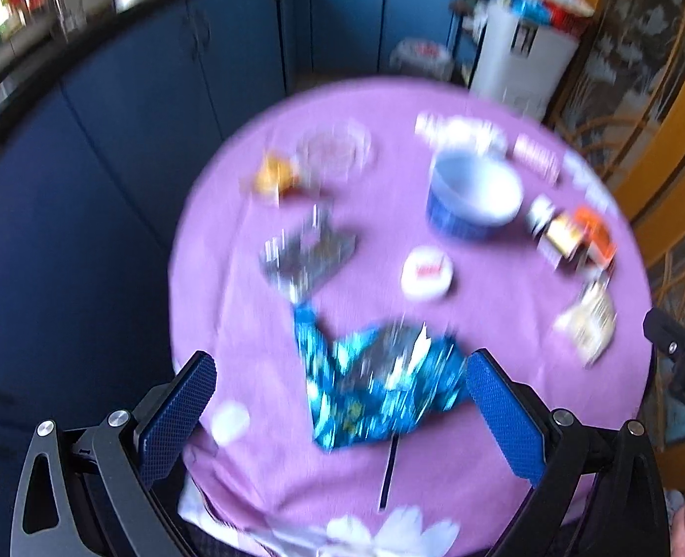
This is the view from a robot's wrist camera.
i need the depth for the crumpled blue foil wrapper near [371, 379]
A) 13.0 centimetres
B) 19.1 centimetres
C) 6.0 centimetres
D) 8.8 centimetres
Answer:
B
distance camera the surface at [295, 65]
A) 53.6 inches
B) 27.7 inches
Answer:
A
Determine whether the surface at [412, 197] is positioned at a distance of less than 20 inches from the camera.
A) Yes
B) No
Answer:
A
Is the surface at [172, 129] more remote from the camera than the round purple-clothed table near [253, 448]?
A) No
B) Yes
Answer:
B
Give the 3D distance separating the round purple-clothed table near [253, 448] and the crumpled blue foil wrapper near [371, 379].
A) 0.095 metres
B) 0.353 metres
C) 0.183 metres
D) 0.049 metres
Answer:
A
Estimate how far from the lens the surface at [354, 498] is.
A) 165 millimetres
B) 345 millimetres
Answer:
A
